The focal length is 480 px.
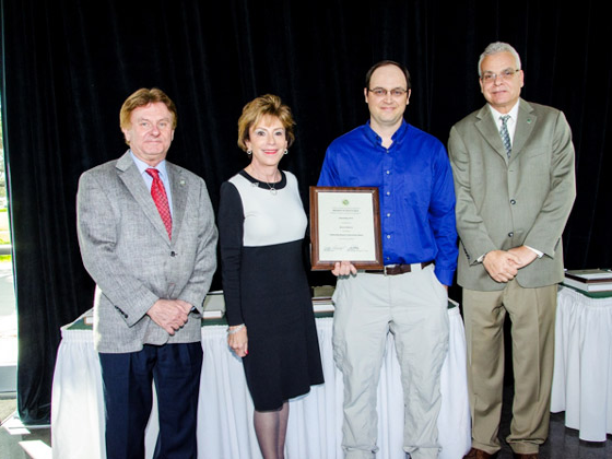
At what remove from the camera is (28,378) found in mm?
3096

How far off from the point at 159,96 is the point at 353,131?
0.84 metres

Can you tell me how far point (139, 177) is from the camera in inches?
74.0

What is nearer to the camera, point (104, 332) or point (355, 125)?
point (104, 332)

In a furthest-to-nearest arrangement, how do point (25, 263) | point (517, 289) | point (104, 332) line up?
1. point (25, 263)
2. point (517, 289)
3. point (104, 332)

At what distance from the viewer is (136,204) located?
1.85 meters

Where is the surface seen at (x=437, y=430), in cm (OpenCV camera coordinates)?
(60, 92, 217)

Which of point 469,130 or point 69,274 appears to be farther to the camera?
point 69,274

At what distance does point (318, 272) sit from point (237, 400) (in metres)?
1.09

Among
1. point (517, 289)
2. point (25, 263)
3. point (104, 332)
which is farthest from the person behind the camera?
point (25, 263)

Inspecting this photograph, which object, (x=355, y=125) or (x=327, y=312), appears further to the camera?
(x=355, y=125)

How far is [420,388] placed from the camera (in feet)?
6.83

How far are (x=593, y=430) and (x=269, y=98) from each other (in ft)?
8.10

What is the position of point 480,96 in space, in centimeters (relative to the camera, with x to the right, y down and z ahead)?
(115, -88, 312)

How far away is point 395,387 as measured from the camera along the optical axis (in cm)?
232

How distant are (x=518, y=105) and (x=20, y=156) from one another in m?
2.83

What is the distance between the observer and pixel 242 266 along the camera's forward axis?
1.92 metres

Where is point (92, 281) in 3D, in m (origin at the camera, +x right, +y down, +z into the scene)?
(-1.36, 0.33, 3.07)

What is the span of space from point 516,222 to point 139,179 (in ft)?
5.54

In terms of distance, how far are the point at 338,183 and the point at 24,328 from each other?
2.29 m

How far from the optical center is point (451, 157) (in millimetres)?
2310

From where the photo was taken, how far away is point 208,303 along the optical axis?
8.89 feet

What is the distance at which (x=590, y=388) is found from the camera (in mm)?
2583
